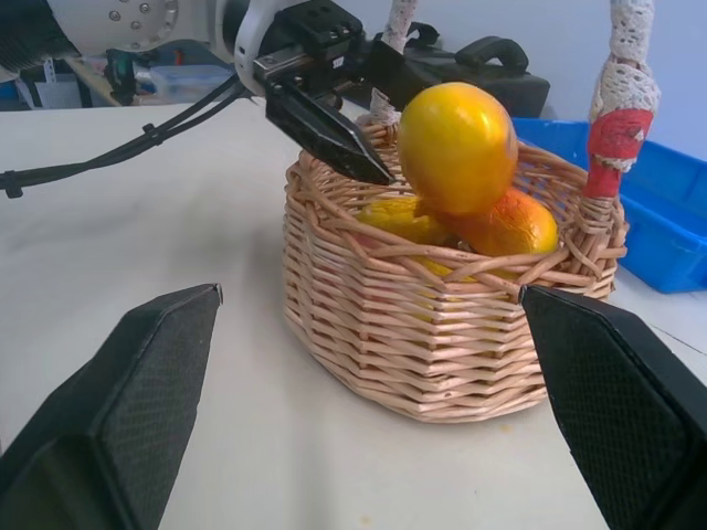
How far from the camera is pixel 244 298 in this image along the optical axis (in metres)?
0.307

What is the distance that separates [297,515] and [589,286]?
0.542 ft

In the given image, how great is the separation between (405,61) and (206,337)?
0.214 m

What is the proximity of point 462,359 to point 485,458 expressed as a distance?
5.7 centimetres

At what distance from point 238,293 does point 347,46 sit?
177mm

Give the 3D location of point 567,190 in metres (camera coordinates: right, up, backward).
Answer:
(0.153, 0.049, -0.297)

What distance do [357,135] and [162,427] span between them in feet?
0.558

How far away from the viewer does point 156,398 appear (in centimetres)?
6.7

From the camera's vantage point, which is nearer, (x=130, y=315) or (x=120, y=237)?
(x=130, y=315)

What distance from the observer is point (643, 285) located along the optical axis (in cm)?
39.0

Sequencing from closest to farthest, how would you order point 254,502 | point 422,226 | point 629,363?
point 629,363 < point 254,502 < point 422,226

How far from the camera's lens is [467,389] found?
21.6cm

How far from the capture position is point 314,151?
0.223m

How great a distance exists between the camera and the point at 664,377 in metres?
0.060

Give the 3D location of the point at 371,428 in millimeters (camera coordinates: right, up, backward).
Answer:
(14, -88, -228)

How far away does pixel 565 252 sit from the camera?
0.189 m

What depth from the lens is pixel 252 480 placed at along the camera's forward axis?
0.200 m

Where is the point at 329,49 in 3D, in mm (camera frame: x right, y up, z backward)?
(-8, 110, -224)

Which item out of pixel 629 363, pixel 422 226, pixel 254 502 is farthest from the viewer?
pixel 422 226

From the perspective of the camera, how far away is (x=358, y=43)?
241 millimetres

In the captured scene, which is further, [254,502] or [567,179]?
[567,179]

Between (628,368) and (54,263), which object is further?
(54,263)

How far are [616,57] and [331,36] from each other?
0.131m
